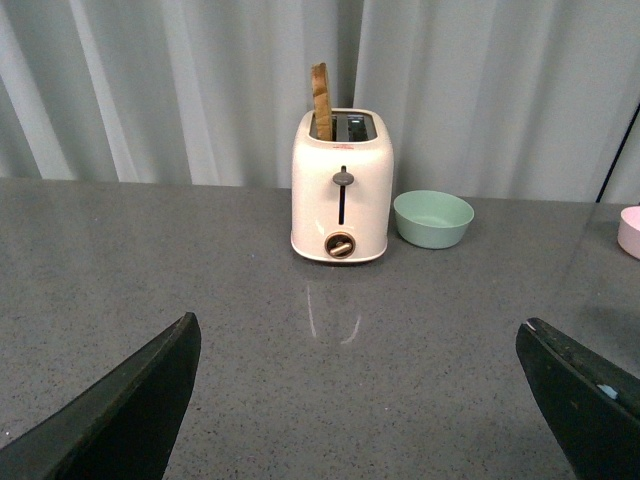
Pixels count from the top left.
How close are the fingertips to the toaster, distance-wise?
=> about 36.4 cm
